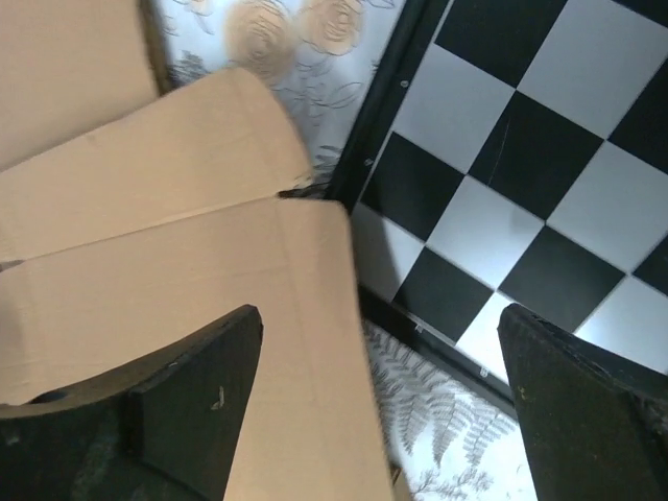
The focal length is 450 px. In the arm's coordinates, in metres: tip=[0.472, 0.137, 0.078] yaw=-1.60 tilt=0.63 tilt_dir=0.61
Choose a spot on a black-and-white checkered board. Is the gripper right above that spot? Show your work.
Black-and-white checkered board: pixel (545, 203)
Going straight down, the gripper lands at: (431, 254)
Offset right in the image ≈ 0.043 m
Offset up in the image ≈ 0.027 m
Image right, in the arm's axes = (cos(yaw), sin(yaw)) = (cos(-1.60), sin(-1.60)) = (-0.029, -1.000)
Image up, in the arm's axes = (-sin(yaw), cos(yaw)) = (1.000, -0.029)
Move = offset right × image right + offset up × image up = 0.043 × (-0.029, -1.000) + 0.027 × (1.000, -0.029) = (0.026, -0.044) m
New position = tip + move = (0.472, 0.137) + (0.026, -0.044) = (0.498, 0.093) m
Distance to move = √(0.026² + (-0.044)²) = 0.051 m
Lined up (within 0.02 m)? 0.051 ≥ 0.02, so no
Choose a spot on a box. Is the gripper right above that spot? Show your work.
Box: pixel (44, 73)
Going straight down, the gripper lands at: (431, 254)
Offset right in the image ≈ -0.242 m
Offset up in the image ≈ 0.076 m
Image right, in the arm's axes = (cos(yaw), sin(yaw)) = (cos(-1.60), sin(-1.60)) = (-0.029, -1.000)
Image up, in the arm's axes = (-sin(yaw), cos(yaw)) = (1.000, -0.029)
Move = offset right × image right + offset up × image up = -0.242 × (-0.029, -1.000) + 0.076 × (1.000, -0.029) = (0.083, 0.240) m
New position = tip + move = (0.472, 0.137) + (0.083, 0.240) = (0.555, 0.377) m
Distance to move = √(0.083² + 0.240²) = 0.254 m
Lined up (within 0.02 m)? 0.254 ≥ 0.02, so no
